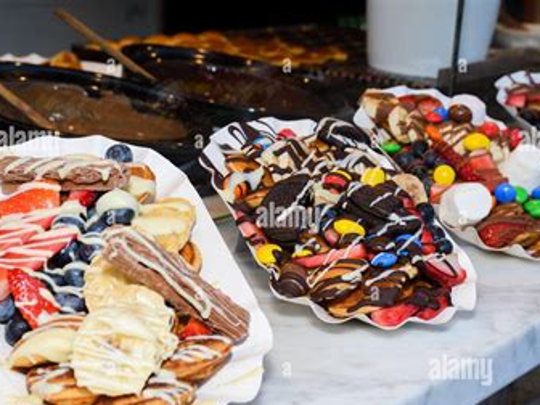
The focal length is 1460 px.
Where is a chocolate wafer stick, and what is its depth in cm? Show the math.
Pixel: (174, 282)
Edge pixels: (103, 233), (246, 331)
Span in the image = sqrt((246 - 103)**2 + (331 - 233)**2) = 173 px
Physical span ~ 8.6 cm
Distance from the camera = focal length * physical span / span in the image = 1460 * 8.6 / 173 = 72.6 cm
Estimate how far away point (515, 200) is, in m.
0.928
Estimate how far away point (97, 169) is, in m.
0.795
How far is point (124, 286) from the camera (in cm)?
72.6
